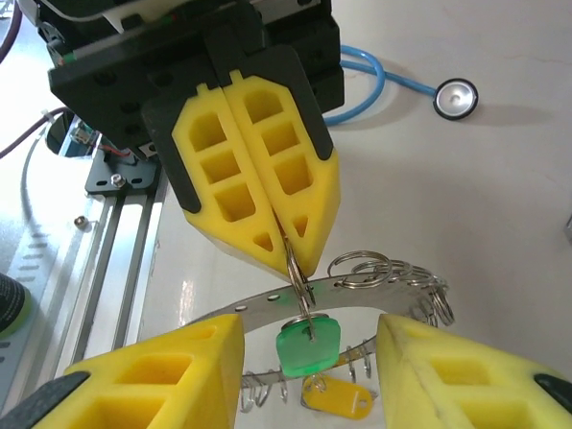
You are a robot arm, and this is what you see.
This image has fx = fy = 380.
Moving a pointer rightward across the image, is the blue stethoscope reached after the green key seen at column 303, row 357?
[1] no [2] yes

2

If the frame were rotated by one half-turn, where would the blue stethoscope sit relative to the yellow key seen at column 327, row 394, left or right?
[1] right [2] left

2

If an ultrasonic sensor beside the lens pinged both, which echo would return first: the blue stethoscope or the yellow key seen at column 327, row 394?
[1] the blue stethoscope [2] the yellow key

2

